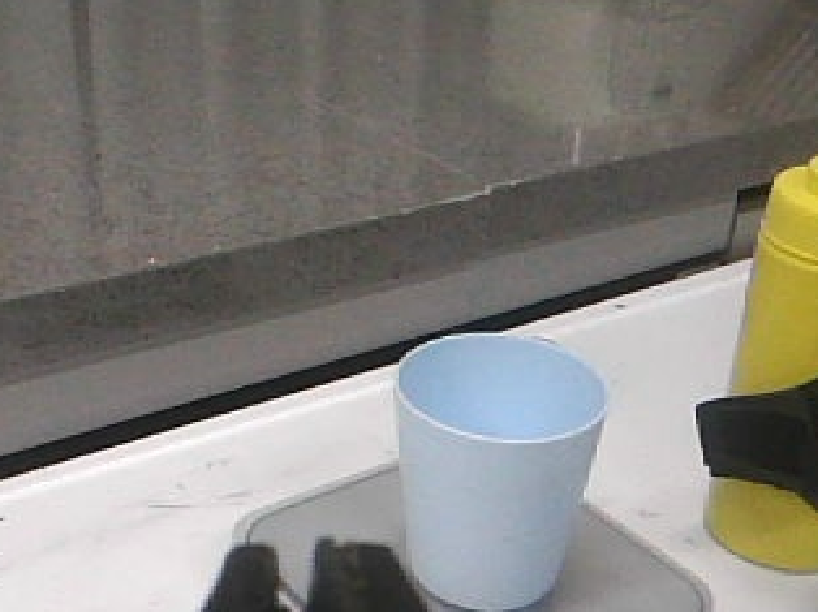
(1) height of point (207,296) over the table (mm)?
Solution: 73 millimetres
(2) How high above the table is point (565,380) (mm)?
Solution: 115 millimetres
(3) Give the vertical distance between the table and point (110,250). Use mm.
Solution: 95 millimetres
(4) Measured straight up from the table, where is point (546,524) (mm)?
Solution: 81 millimetres
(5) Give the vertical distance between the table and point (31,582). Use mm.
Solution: 0 millimetres
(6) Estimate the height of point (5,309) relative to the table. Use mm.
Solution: 90 millimetres
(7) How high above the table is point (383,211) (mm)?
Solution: 95 millimetres
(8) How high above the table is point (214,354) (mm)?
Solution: 34 millimetres
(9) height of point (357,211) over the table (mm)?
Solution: 95 millimetres
